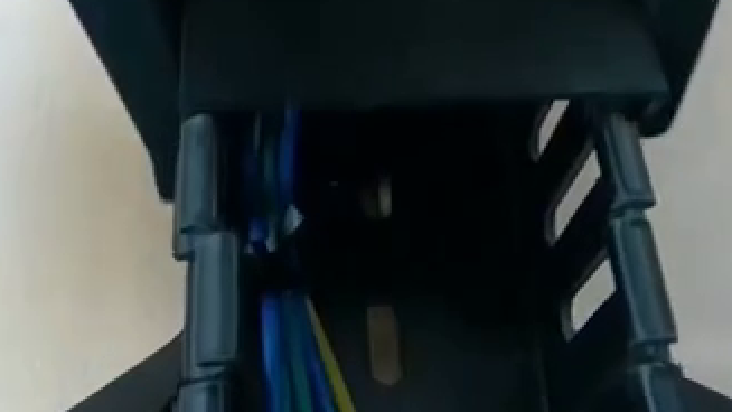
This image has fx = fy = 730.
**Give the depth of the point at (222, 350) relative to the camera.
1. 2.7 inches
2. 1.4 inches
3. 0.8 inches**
1. 2.7 inches

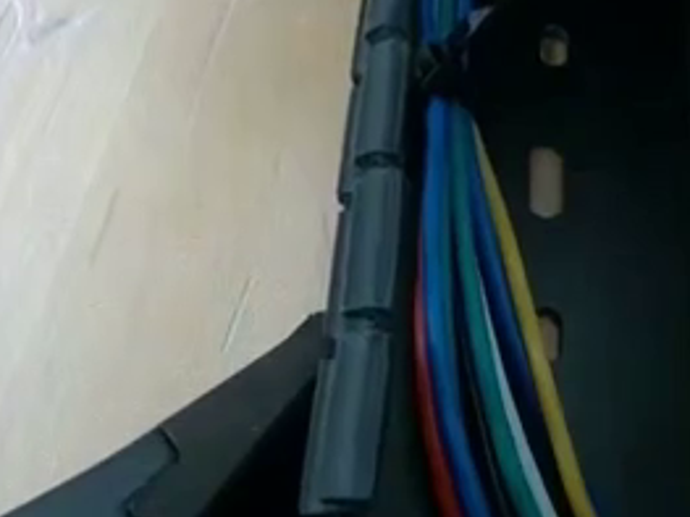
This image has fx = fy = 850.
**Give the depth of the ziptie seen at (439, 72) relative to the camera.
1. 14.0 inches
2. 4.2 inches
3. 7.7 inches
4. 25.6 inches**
2. 4.2 inches

